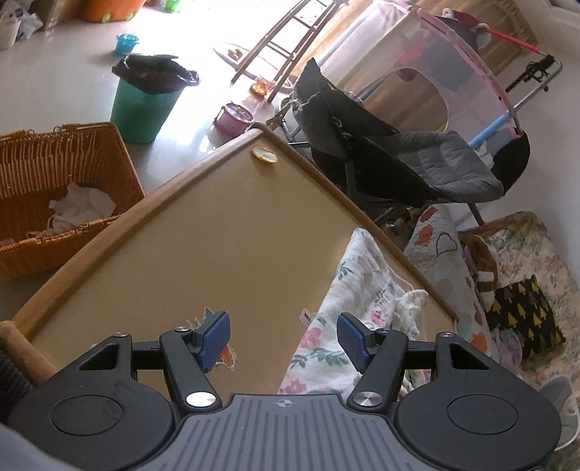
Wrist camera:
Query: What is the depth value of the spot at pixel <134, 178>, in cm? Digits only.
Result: 51.5
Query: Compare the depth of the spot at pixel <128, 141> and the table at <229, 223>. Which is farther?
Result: spot at pixel <128, 141>
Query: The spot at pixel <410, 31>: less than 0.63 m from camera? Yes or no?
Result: no
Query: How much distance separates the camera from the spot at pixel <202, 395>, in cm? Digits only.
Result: 5.9
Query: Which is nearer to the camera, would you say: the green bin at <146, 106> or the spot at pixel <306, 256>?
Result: spot at pixel <306, 256>
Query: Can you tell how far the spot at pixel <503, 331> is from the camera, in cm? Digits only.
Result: 91.7
